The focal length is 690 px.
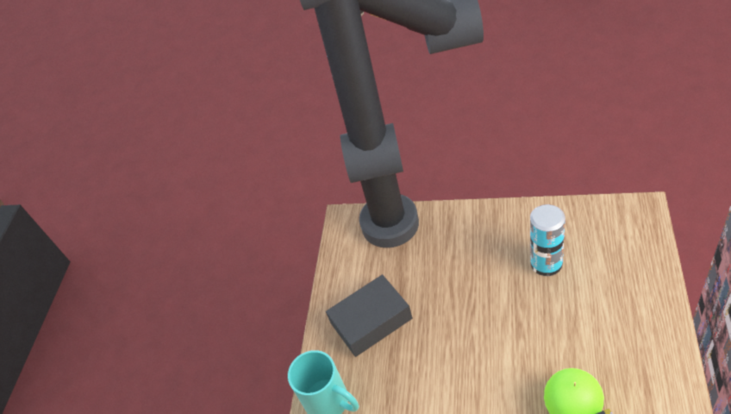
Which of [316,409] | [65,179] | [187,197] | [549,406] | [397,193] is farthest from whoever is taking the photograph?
[65,179]

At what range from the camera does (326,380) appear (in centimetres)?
111.8

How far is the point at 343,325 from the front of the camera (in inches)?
44.59

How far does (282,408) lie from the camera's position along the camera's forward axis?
1.946m

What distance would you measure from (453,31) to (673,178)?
137.7 cm

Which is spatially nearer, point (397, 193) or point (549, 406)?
point (549, 406)

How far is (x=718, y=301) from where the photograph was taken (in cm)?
136.2

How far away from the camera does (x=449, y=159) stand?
95.78 inches

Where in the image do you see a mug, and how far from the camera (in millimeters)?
[315, 378], 1109 millimeters

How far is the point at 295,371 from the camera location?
1.054m

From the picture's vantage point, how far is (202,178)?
2.602 meters

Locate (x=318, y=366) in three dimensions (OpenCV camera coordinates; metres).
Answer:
(-0.074, 0.250, 1.086)

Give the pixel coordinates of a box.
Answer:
[369,315]

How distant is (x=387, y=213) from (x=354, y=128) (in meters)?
0.199

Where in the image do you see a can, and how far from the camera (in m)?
(546, 240), 1.089 m

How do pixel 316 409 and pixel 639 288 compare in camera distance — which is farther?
pixel 639 288

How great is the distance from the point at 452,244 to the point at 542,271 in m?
0.172

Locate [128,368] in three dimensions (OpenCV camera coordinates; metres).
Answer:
(-0.728, 0.495, 2.125)

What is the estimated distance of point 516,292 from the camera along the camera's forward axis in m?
1.161

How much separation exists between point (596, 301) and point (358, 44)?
1.837ft
